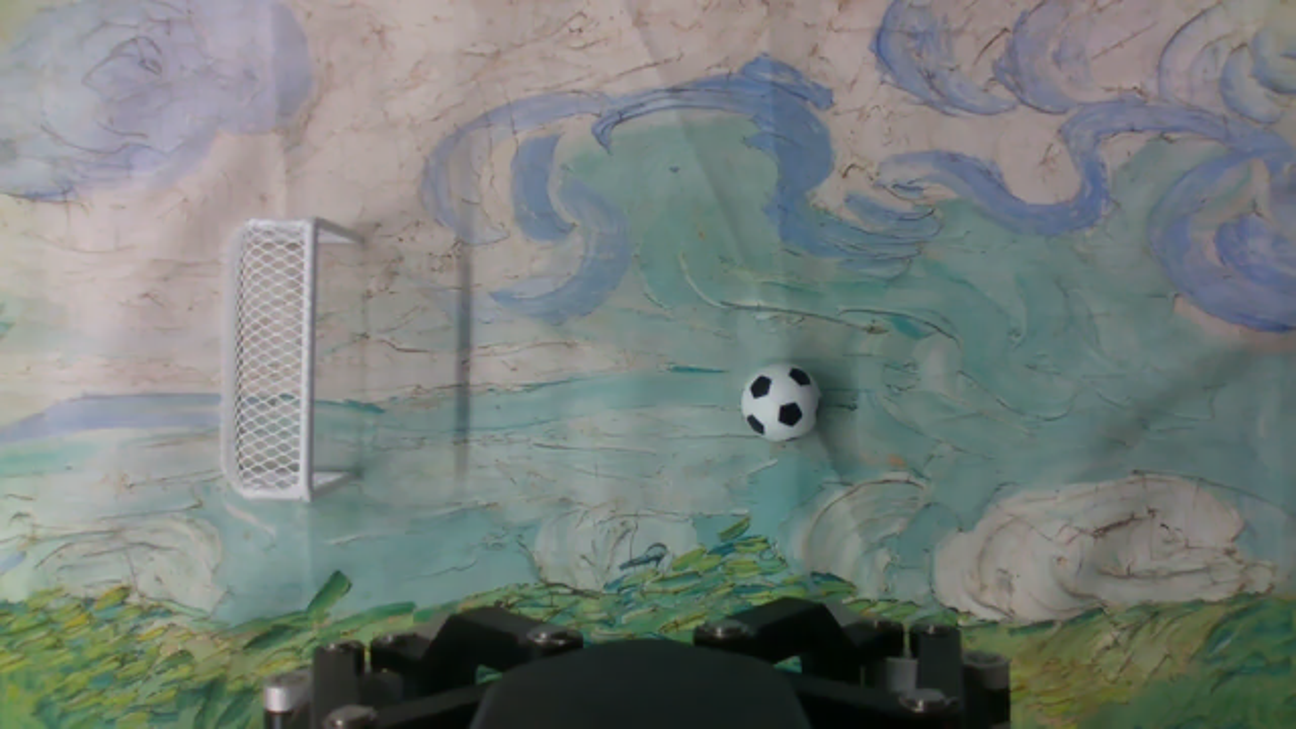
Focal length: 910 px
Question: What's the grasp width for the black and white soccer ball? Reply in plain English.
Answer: A grasp on the black and white soccer ball requires a jaw opening of about 3 cm.

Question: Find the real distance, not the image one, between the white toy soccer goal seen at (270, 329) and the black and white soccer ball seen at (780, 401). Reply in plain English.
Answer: In the real scene, the white toy soccer goal seen at (270, 329) and the black and white soccer ball seen at (780, 401) are separated by 23 cm, point to point.

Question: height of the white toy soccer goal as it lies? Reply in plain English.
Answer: The white toy soccer goal stands 6 cm high.

